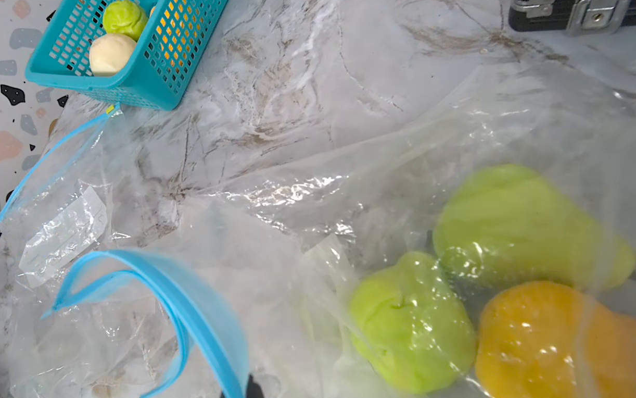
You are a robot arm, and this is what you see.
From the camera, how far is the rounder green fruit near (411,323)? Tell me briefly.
23.9 centimetres.
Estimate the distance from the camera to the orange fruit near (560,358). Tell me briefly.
Maybe 20.5 centimetres.
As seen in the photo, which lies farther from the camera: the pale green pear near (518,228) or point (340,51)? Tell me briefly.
Point (340,51).
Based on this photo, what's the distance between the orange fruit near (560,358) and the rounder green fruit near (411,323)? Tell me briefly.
Around 7.0 centimetres, point to point.
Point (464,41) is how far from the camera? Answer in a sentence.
Point (464,41) sits about 34.5 centimetres away.
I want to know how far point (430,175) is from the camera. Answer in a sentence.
I'd estimate 31.0 centimetres.
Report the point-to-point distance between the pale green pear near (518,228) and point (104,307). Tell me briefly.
Roughly 39.8 centimetres in a straight line.
